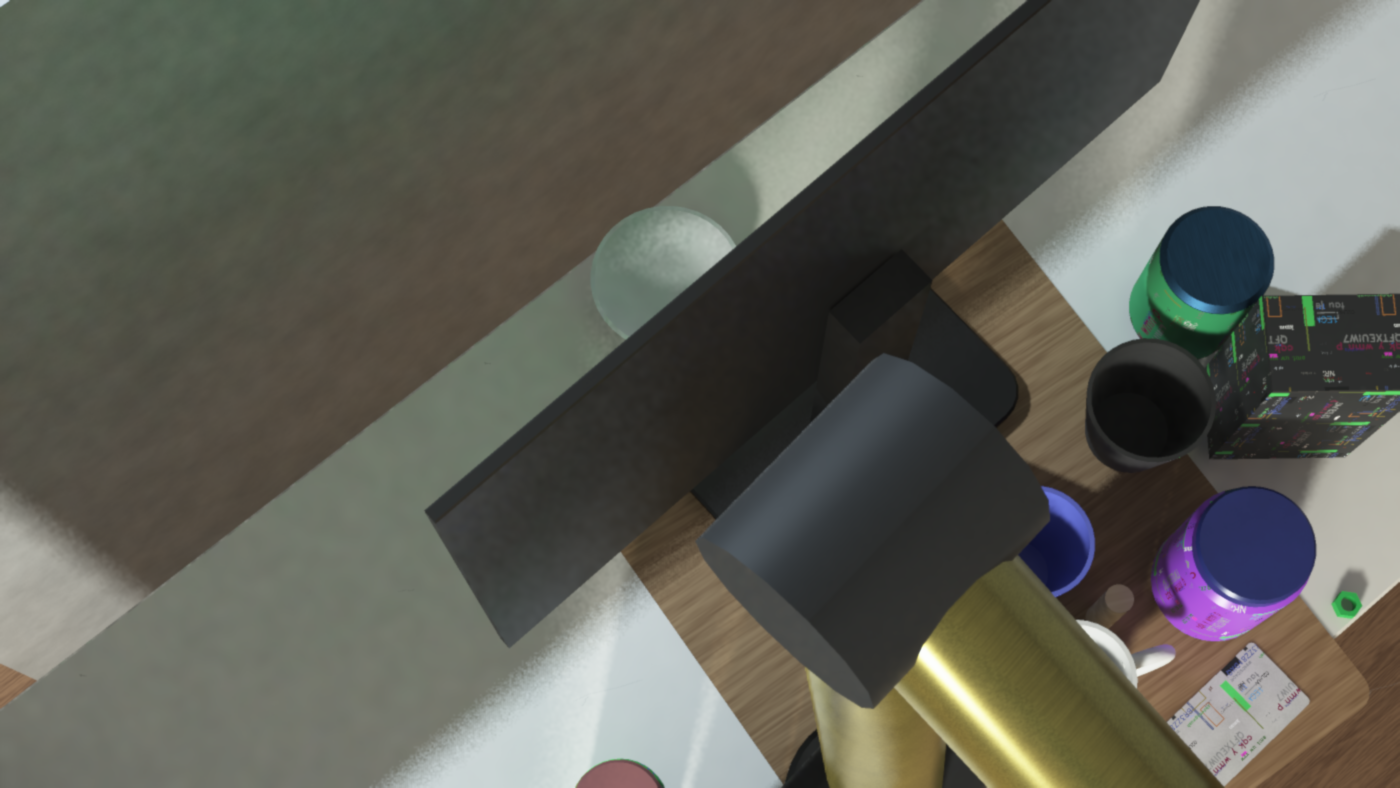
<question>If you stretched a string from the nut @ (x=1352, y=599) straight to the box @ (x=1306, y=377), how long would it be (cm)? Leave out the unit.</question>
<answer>20</answer>
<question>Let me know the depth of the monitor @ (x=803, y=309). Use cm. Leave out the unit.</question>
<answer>109</answer>
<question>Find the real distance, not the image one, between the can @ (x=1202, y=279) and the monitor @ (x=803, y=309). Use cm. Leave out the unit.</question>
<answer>35</answer>
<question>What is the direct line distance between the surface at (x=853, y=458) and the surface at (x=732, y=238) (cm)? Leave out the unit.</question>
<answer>74</answer>
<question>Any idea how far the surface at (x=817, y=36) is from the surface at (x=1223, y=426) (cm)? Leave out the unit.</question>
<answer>77</answer>
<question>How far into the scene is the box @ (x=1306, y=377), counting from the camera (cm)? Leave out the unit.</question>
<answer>124</answer>
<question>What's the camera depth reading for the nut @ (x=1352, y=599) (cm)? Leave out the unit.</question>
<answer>136</answer>
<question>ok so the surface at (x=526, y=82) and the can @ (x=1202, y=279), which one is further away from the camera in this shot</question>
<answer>surface at (x=526, y=82)</answer>
